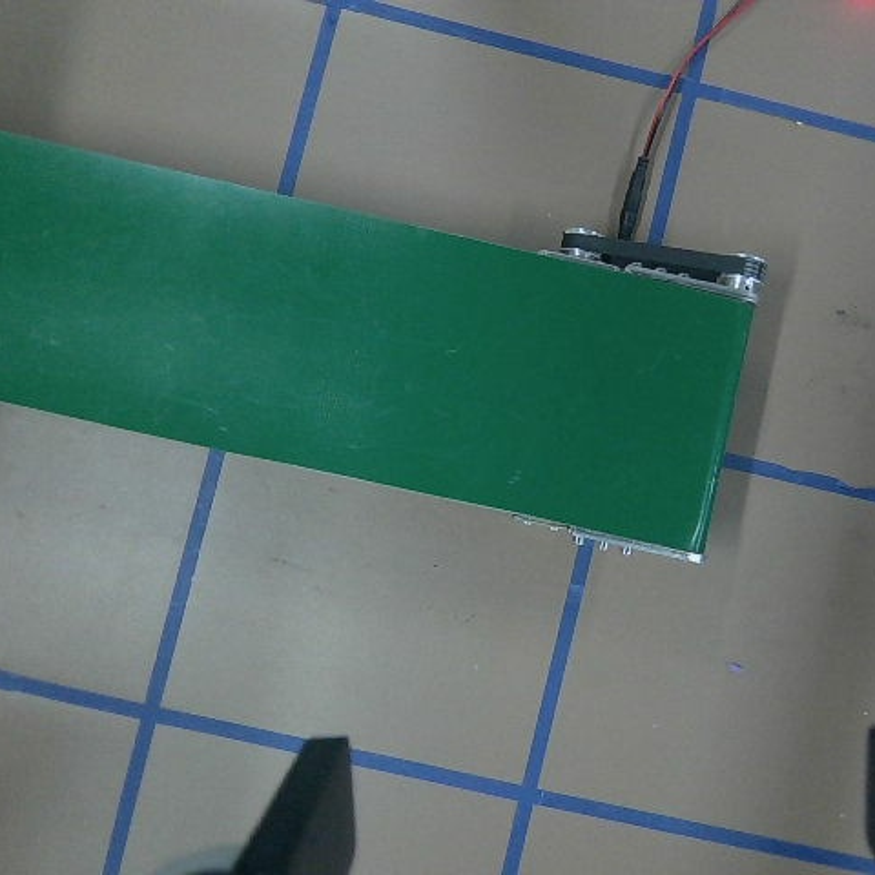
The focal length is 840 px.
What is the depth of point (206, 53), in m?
0.55
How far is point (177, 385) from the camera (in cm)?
46.5
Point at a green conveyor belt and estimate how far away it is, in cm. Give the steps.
Location: (132, 296)
Edge pixels: (300, 464), (356, 213)
Span in pixels = √((356 − 300)² + (464 − 213)²) = 257 px
Physical span ≈ 14.5 cm
Depth = focal length × physical span / span in pixels = 840 × 14.5 / 257 = 47.4 cm
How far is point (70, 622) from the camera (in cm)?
52.8
